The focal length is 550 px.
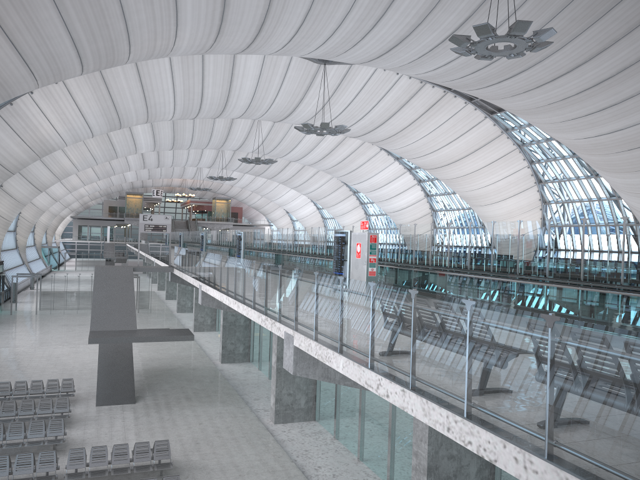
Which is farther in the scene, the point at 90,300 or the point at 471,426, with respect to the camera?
the point at 90,300

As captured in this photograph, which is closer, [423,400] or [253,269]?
[423,400]

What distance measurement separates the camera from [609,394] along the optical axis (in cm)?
354

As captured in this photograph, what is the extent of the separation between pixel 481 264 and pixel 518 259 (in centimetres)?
144

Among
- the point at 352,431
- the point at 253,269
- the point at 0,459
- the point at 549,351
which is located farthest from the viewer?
the point at 352,431

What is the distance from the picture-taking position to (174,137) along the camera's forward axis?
192 feet

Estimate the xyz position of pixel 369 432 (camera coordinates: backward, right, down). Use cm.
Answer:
(-1636, 145, 567)

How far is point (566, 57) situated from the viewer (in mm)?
29479

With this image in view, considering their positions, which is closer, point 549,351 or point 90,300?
point 549,351

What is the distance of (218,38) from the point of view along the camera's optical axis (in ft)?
86.6

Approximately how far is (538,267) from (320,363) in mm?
6043

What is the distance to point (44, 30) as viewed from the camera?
21.0 m

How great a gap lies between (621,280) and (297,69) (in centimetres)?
3306

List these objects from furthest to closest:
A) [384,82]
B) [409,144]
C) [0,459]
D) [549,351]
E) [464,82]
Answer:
[409,144] > [384,82] > [464,82] > [0,459] > [549,351]

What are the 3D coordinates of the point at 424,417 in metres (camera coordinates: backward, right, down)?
(-5.58, 1.05, 1.79)

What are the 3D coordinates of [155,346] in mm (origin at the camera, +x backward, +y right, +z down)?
(-32562, -9639, 6260)

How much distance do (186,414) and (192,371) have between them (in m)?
6.66

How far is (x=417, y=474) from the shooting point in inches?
425

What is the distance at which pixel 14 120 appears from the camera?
3549 centimetres

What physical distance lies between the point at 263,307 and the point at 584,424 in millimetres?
8189

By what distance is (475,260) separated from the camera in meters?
14.9

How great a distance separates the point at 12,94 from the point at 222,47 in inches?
389

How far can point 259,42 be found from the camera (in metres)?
27.7
